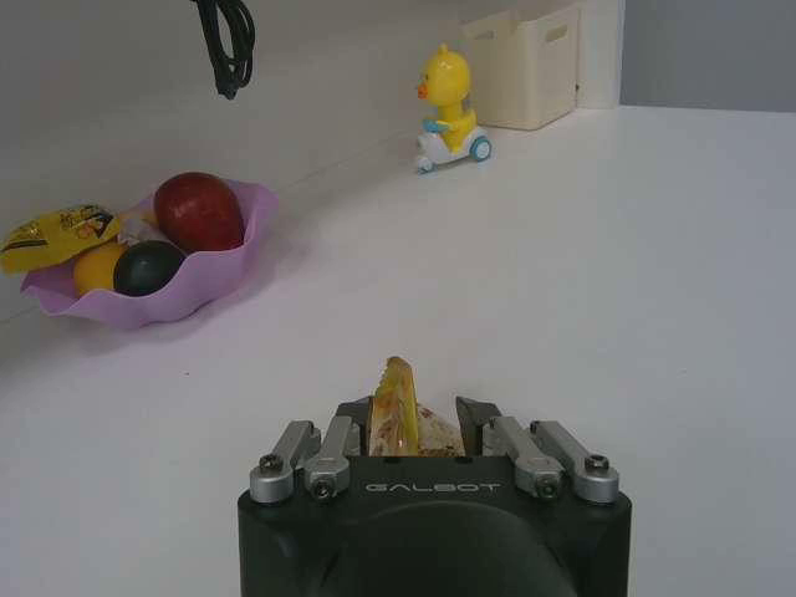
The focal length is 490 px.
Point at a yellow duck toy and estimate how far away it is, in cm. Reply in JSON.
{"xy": [452, 137], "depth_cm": 53.8}
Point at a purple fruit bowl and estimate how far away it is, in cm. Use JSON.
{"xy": [208, 274], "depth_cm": 37.6}
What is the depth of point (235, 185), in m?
0.49
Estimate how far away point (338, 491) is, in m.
0.12
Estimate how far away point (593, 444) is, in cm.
23.1
